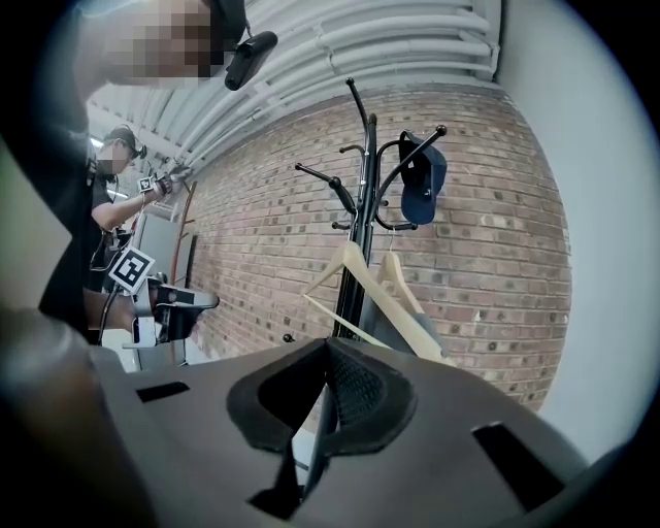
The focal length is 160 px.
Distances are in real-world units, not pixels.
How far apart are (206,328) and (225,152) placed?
1977 millimetres

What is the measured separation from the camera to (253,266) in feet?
2.931

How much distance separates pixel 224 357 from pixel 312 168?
143.9 cm

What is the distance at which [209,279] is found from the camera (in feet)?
3.659

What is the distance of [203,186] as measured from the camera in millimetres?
1551

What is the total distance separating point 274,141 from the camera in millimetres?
1030

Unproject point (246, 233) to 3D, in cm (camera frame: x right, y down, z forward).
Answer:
(-54.8, -19.1, 96.7)

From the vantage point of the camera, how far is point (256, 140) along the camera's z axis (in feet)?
3.838

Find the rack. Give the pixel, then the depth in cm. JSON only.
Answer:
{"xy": [360, 195], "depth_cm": 34.1}

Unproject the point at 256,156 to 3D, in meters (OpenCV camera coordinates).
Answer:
(-0.614, -0.897, 1.102)

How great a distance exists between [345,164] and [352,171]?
66 mm

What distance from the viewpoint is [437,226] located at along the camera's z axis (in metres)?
0.520

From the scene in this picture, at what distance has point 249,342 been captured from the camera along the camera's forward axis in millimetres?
836

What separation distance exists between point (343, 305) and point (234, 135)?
81.38 inches

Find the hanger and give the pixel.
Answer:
(371, 289)

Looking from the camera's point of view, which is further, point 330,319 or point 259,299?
point 259,299

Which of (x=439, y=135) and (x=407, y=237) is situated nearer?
(x=439, y=135)

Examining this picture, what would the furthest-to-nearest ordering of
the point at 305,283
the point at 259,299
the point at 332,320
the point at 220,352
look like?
the point at 220,352 > the point at 259,299 > the point at 305,283 > the point at 332,320

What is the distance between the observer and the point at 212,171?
59.20 inches

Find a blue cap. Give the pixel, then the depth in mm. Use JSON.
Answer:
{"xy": [420, 176], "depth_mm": 421}
